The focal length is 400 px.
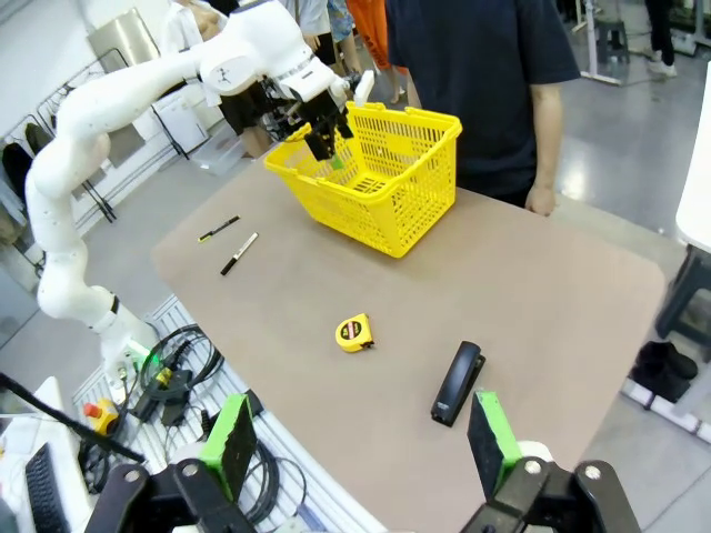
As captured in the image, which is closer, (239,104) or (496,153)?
(496,153)

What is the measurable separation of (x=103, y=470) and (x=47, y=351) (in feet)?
8.550

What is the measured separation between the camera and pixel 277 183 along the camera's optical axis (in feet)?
3.664

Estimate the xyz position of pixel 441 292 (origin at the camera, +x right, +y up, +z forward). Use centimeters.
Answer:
(14.9, -2.9, 68.6)

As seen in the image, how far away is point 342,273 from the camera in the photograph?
79.5cm

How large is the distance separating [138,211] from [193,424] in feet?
10.826

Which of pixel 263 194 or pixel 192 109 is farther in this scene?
pixel 192 109

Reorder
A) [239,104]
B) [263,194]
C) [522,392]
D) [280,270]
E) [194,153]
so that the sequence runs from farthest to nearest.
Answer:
[194,153] → [239,104] → [263,194] → [280,270] → [522,392]

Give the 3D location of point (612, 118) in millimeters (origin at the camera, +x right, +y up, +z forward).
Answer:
(1814, 1111, 2286)

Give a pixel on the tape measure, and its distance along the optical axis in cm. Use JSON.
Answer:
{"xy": [356, 333], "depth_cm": 66.5}

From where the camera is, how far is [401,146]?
2.724ft

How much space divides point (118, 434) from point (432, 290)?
2.842 ft

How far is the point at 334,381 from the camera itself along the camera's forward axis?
2.105 ft

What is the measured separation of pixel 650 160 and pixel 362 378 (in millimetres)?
2380

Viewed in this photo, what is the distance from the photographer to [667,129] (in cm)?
204.0

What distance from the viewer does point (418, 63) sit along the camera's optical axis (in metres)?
0.854

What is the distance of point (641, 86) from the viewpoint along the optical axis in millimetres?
2429

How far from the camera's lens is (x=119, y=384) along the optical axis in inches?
36.87
